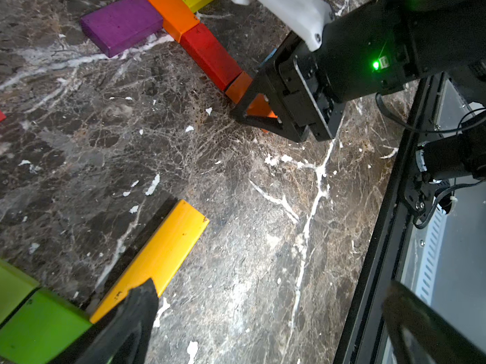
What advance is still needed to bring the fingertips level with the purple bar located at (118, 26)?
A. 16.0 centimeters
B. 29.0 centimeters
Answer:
A
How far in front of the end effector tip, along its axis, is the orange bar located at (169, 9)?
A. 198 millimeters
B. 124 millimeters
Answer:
A
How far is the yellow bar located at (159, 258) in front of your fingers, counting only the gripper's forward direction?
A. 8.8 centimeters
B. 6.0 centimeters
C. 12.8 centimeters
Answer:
B
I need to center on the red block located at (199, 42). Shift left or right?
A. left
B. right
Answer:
A
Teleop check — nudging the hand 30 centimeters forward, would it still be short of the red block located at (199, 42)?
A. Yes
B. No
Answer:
B
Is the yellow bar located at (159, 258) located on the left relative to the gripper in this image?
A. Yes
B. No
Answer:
A
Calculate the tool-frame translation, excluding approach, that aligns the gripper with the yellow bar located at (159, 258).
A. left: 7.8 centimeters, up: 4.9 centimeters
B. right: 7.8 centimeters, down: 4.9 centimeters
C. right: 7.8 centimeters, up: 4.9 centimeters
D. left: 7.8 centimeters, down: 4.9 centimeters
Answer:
D
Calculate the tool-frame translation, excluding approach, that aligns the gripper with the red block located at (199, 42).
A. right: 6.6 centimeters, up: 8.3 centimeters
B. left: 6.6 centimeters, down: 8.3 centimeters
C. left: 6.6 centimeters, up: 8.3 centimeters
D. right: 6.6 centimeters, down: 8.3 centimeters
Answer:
C
